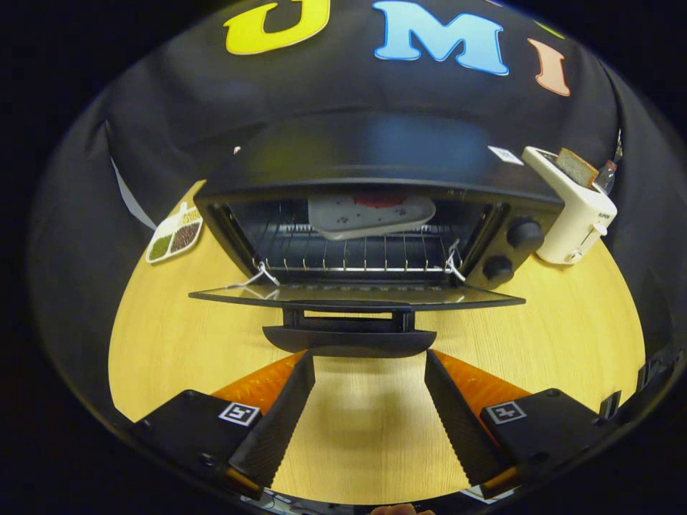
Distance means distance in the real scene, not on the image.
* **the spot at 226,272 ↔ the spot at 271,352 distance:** 188 mm
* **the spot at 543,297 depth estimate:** 244 mm
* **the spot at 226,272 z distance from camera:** 353 mm
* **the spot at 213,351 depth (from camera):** 243 mm
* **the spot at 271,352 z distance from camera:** 239 mm
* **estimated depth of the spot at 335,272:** 274 mm
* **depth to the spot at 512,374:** 174 mm
